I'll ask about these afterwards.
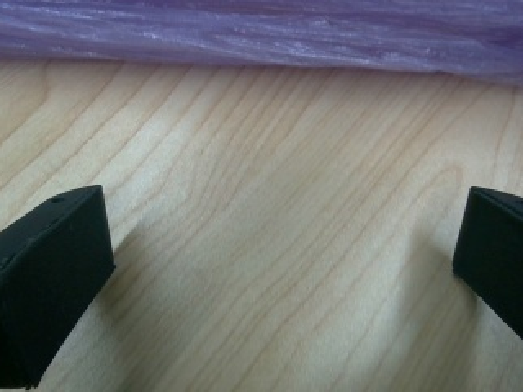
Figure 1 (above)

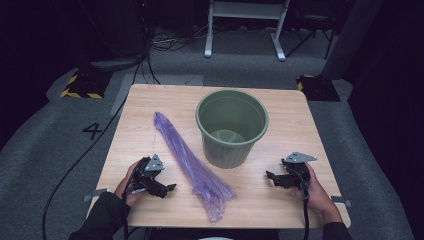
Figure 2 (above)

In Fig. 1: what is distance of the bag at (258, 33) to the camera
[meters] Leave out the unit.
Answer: 0.128
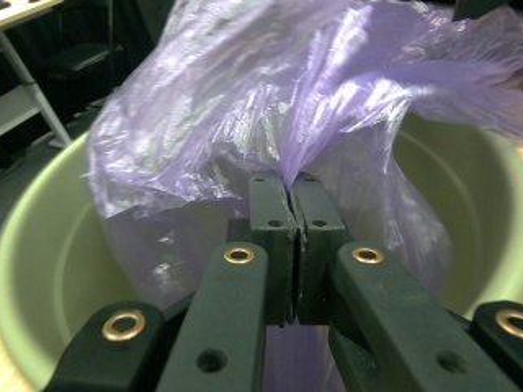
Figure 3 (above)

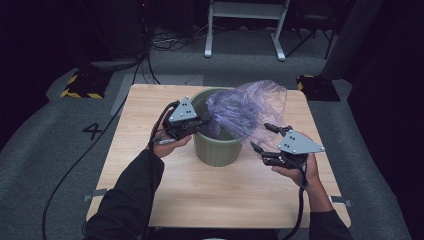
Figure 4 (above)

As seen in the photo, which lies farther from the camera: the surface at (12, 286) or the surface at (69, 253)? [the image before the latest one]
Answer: surface at (69, 253)
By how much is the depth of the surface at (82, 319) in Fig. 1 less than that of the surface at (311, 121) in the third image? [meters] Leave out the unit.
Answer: 0.039
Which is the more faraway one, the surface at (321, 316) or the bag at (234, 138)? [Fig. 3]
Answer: bag at (234, 138)
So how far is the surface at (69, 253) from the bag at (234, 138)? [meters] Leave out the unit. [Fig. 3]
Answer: 0.114
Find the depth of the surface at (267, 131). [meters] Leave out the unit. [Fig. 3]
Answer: 0.134
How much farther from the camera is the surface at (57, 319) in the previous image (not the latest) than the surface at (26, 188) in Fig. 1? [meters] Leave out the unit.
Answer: 0.043
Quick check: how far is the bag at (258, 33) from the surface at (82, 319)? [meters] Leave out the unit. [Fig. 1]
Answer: 0.108
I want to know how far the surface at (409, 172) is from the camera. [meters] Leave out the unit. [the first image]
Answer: 0.109
